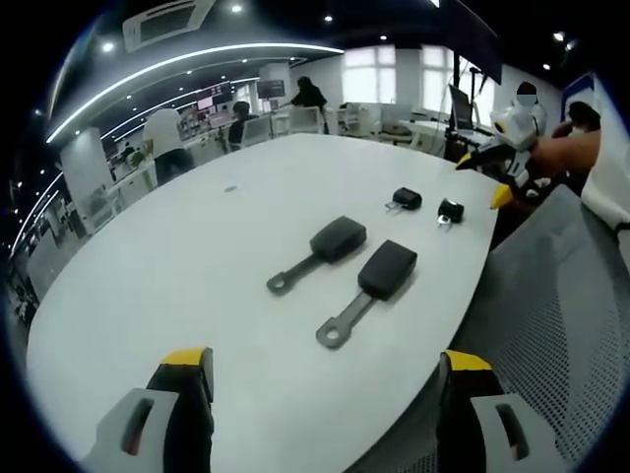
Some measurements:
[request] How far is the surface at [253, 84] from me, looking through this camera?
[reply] Measured from the camera, the surface at [253, 84] is 3074 mm away.
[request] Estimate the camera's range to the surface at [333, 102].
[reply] The picture puts the surface at [333, 102] at a depth of 3656 mm.
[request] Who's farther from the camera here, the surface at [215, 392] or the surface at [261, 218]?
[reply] Comparing the surface at [215, 392] with the surface at [261, 218], the object at greater depth is the surface at [261, 218].
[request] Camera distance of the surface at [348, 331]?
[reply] The picture puts the surface at [348, 331] at a depth of 204 mm.
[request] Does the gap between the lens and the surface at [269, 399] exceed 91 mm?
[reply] yes
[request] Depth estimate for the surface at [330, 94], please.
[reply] The surface at [330, 94] has a depth from the camera of 3561 mm.
